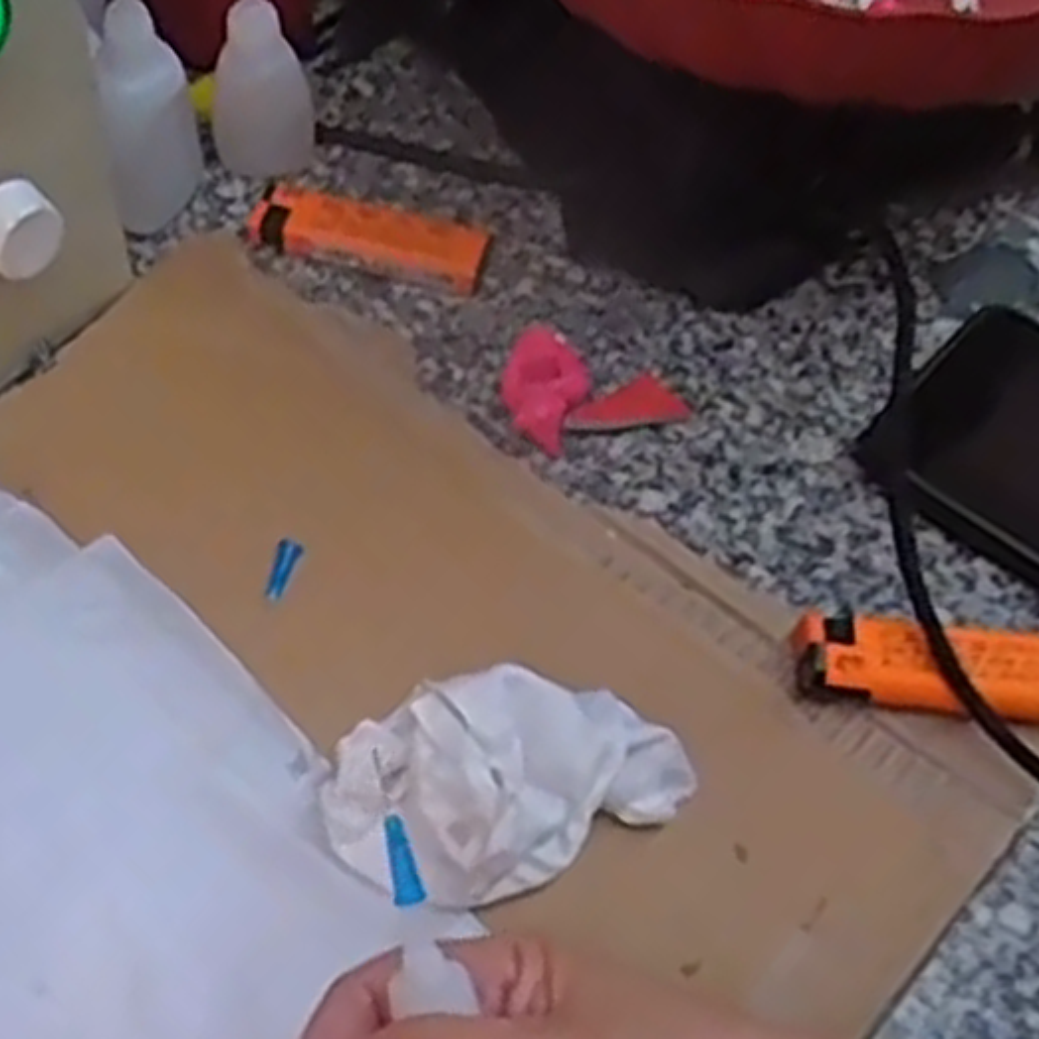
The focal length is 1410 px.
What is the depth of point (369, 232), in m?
0.482
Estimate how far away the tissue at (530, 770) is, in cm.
35.2
